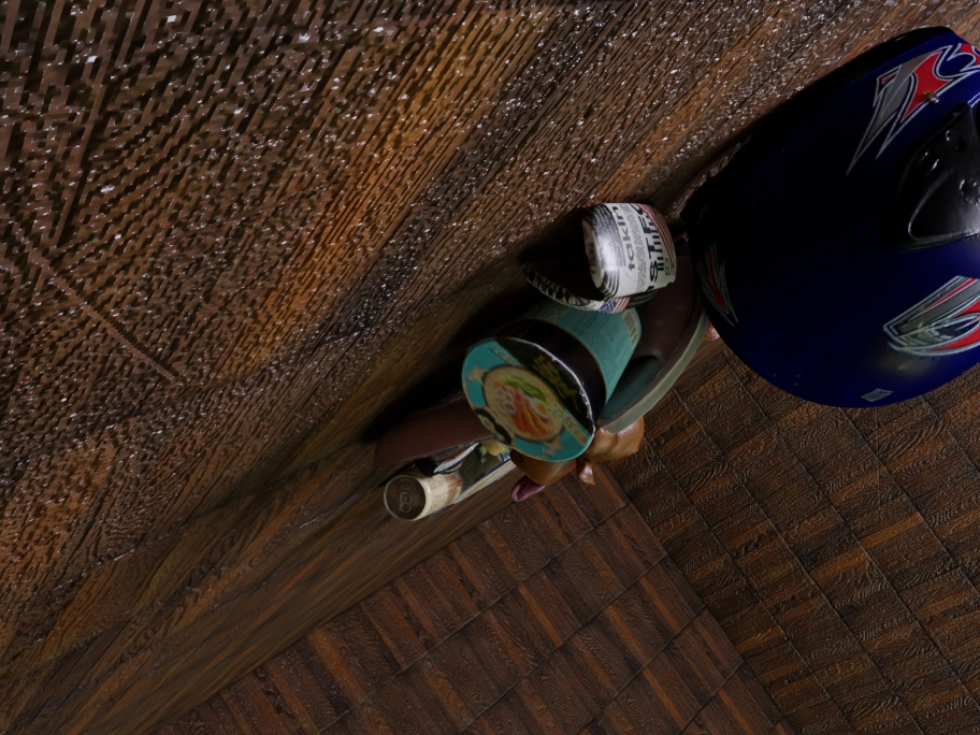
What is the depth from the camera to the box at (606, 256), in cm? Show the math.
Opposite edges: (525, 268), (676, 268)
Real size across the view ~ 10.5 cm
Size in the image = 676 - 525 = 151 px
Focal length ~ 990 px
Depth = focal length * real size / size in the image = 990 * 10.5 / 151 = 68.8 cm
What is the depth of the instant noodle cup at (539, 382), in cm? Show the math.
Opposite edges: (461, 366), (626, 366)
Real size across the view ~ 12.5 cm
Size in the image = 626 - 461 = 165 px
Depth = focal length * real size / size in the image = 990 * 12.5 / 165 = 75.0 cm
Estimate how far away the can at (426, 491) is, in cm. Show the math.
Opposite edges: (386, 509), (458, 475)
Real size across the view ~ 9.5 cm
Size in the image = sqrt((458 - 386)**2 + (509 - 475)**2) = 80 px
Depth = focal length * real size / size in the image = 990 * 9.5 / 80 = 117.6 cm
